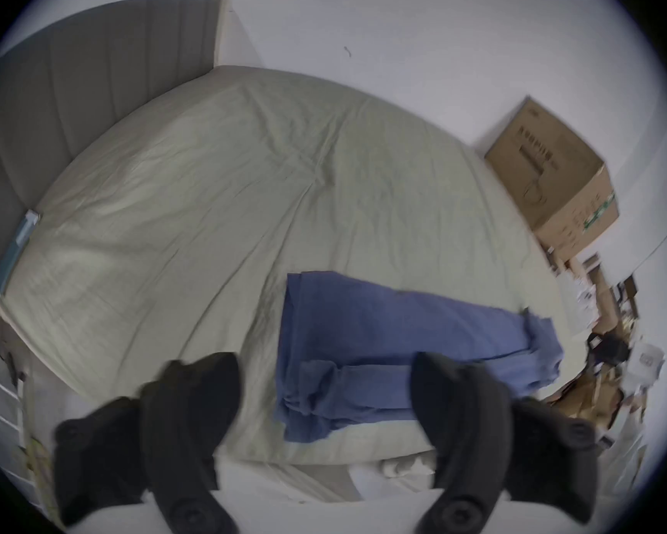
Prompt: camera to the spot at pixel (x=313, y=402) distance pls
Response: 0.181 metres

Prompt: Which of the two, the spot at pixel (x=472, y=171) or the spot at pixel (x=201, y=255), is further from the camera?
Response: the spot at pixel (x=472, y=171)

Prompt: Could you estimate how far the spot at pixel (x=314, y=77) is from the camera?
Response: 0.724 metres

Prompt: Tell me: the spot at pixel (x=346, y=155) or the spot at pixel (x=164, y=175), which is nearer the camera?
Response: the spot at pixel (x=164, y=175)

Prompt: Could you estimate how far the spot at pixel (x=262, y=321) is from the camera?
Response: 0.206 metres

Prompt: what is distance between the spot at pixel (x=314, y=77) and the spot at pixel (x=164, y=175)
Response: 0.864 metres

